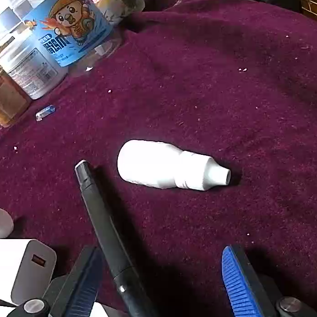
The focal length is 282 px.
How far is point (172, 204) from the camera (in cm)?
16.0
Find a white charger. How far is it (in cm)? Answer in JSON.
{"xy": [16, 269], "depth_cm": 15.3}
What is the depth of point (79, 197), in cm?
21.0
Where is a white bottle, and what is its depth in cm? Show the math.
Position in the image: (171, 164)
Edges: (170, 188), (178, 147)
Apparent size = √((178 - 170)² + (188 - 147)²) = 42 px
True size ≈ 2.3 cm
Depth = focal length · true size / apparent size = 282 · 2.3 / 42 = 15.4 cm
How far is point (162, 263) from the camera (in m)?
0.140
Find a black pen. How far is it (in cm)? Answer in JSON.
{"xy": [116, 244], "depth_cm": 14.6}
